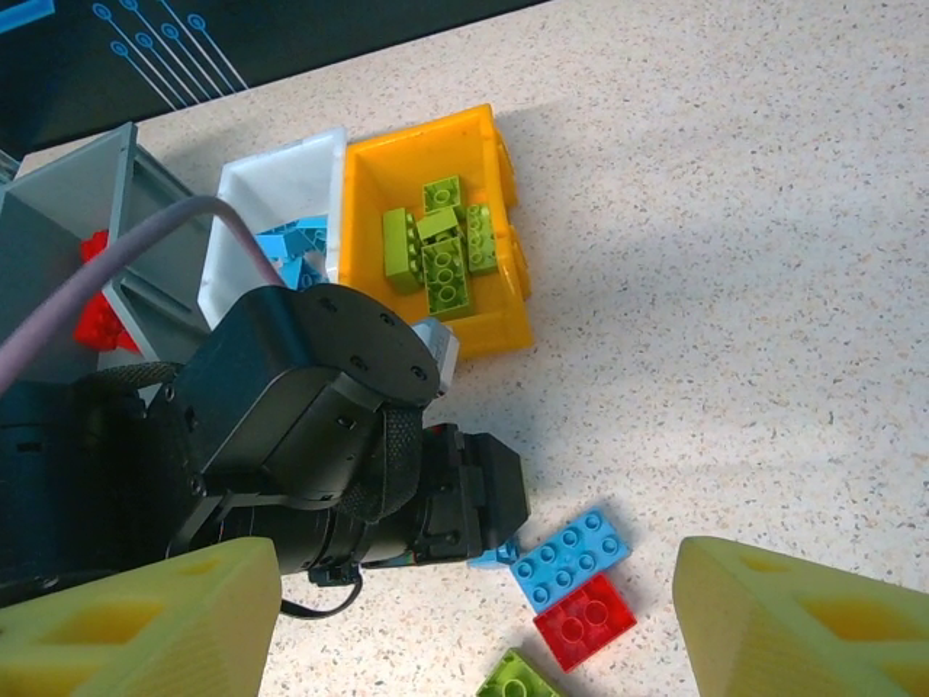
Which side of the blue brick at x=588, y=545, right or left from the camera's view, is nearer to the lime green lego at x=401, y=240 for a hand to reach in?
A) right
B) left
B)
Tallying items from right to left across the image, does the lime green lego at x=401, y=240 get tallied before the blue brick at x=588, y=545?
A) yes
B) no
B)
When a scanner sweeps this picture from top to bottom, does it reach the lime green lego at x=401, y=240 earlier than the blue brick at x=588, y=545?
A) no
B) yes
B)
